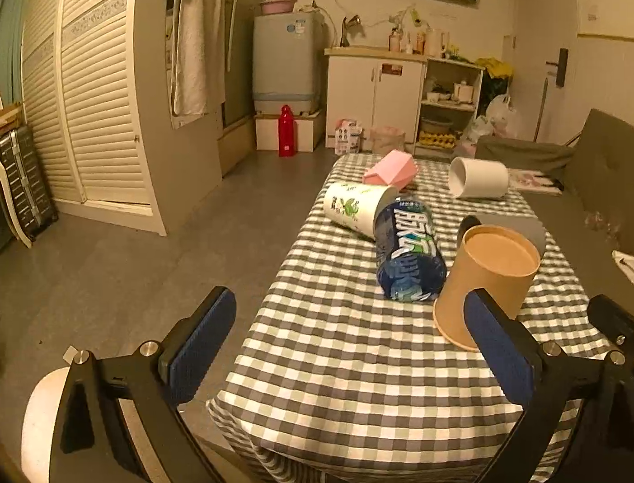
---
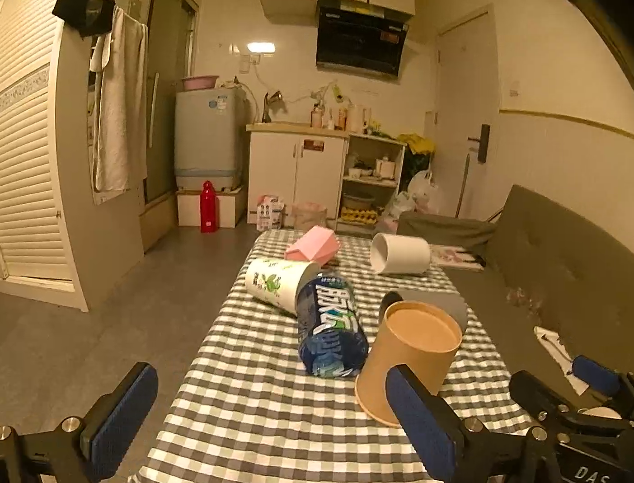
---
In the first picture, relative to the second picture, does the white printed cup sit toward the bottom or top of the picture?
top

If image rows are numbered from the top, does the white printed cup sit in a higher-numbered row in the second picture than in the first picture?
yes

